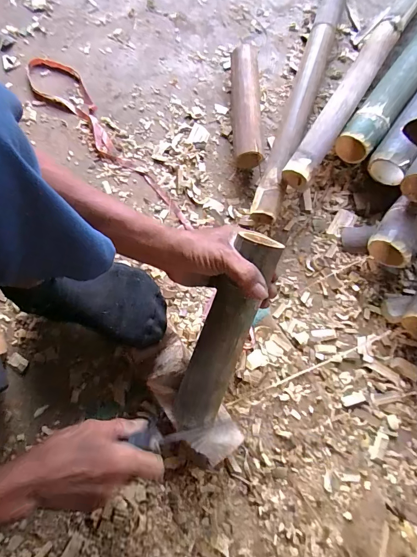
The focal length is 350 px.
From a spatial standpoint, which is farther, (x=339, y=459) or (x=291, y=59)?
(x=291, y=59)

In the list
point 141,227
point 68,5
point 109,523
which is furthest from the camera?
point 68,5

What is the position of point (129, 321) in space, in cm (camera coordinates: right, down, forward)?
(-11.2, 5.7, 48.3)

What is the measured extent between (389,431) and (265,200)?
37.9cm

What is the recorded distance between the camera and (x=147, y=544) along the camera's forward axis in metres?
0.496

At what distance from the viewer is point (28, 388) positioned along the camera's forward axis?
1.743 ft

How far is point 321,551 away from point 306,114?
2.099 ft

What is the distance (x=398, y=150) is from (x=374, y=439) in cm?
43.3

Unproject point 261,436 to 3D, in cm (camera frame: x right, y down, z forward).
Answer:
(7.1, 21.8, 53.0)

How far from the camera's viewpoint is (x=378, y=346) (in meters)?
0.576

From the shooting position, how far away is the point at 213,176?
2.038 ft

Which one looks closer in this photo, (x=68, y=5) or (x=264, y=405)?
(x=264, y=405)

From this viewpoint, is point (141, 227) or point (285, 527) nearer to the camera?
point (141, 227)

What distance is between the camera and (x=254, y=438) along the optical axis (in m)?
0.528

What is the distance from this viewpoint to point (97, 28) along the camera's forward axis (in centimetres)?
67.3

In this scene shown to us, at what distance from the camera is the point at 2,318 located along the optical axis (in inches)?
21.42

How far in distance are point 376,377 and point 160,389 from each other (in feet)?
1.056

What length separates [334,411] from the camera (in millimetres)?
545

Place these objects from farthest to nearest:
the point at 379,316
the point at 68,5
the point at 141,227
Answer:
the point at 68,5 → the point at 379,316 → the point at 141,227

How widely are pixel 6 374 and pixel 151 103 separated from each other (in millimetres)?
543

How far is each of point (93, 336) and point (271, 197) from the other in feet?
1.180

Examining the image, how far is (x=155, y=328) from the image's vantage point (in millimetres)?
490

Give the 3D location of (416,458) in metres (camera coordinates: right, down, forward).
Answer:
(0.286, 0.245, 0.547)
